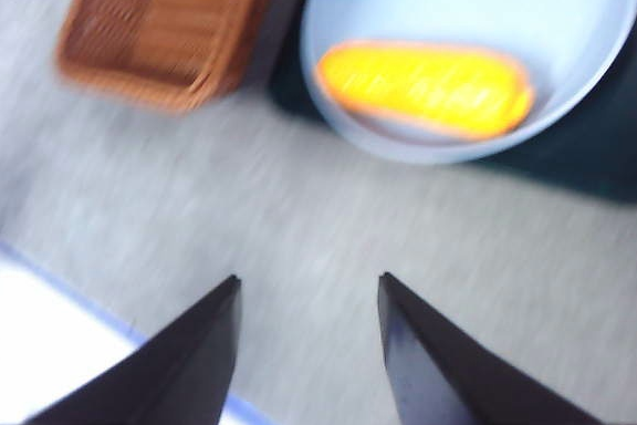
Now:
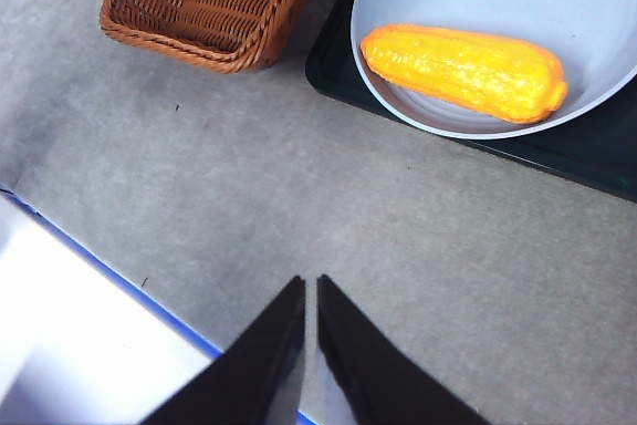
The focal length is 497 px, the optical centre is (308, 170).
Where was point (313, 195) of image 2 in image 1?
[290, 223]
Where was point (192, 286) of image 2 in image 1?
hidden
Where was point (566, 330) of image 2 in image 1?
[558, 348]
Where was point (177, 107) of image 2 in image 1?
[147, 142]
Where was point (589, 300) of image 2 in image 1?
[579, 315]
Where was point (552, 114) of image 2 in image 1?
[519, 124]
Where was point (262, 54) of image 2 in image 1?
[221, 84]
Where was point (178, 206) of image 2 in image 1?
[158, 245]
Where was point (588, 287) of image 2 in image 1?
[576, 301]
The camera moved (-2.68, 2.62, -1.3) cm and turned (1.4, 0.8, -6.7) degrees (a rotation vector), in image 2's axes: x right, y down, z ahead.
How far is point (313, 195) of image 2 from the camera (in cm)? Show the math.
In image 1: (290, 223)
Lens distortion: small
Without the rotation = (290, 223) rotated by (-1.4, -0.8, 6.7) degrees = (276, 232)
Shift in x = 276 - 313 = -37 px
Pixels from centre = 276 - 308 = -32 px
Depth = (focal length * move right - pixels from centre * move ahead) / shift = (497 * (-2.68) - (-32) * (-1.3)) / (-37) = (-1331.96 - 41.6) / (-37) = -1373.56 / (-37) = 37.1 cm
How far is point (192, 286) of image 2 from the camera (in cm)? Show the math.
In image 1: hidden, so can't triangulate
Depth: about 39.0 cm
